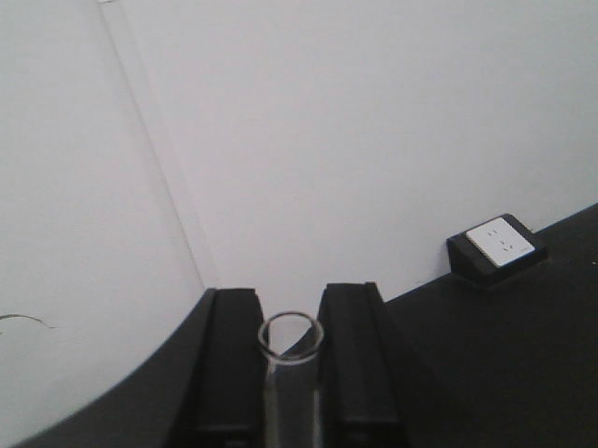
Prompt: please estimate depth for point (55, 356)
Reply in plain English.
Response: The estimated depth of point (55, 356) from the camera is 65.5 centimetres.

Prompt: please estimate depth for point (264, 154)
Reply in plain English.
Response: The estimated depth of point (264, 154) from the camera is 70.6 centimetres.

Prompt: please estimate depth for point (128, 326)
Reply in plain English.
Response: The estimated depth of point (128, 326) from the camera is 68.5 centimetres.

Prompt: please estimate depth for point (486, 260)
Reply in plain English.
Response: The estimated depth of point (486, 260) from the camera is 83.2 centimetres.

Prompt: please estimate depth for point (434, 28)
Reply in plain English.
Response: The estimated depth of point (434, 28) from the camera is 77.3 centimetres.

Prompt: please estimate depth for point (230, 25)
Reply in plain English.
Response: The estimated depth of point (230, 25) from the camera is 64.4 centimetres.

